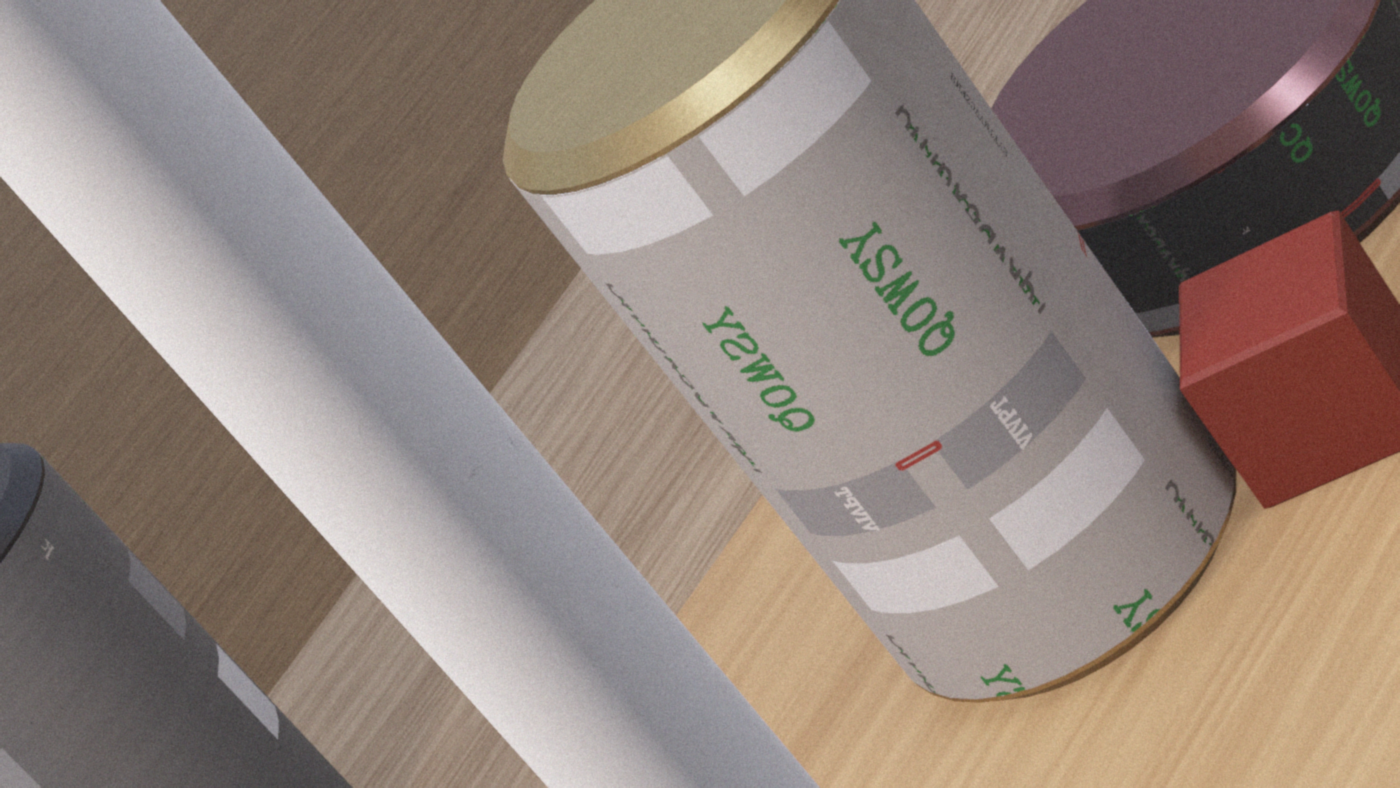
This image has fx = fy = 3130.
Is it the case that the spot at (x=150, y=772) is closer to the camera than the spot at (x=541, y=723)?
No
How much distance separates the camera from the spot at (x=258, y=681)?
~2208 mm
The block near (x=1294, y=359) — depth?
~489 mm
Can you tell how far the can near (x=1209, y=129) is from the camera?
~538 mm
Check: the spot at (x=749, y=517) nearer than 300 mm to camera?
No
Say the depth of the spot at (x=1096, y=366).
~485 mm
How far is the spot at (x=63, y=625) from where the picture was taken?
~580 mm
